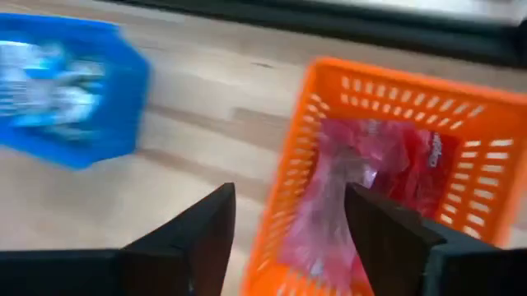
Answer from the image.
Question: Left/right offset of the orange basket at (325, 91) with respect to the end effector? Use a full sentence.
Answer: Seen from the wrist camera, the orange basket at (325, 91) is offset from the fingertips by 2.6 cm to the right.

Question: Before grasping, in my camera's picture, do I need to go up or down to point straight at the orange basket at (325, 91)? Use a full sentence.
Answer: For the fingers to point right at the orange basket at (325, 91), the wrist-cam view says move up.

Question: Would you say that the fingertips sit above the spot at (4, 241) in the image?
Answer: Yes.

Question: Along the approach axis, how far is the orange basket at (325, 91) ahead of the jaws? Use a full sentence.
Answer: Along where the gripper points, the separation between its tips and the orange basket at (325, 91) is 7.9 cm.

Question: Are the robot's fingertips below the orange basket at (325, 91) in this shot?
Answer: Yes.

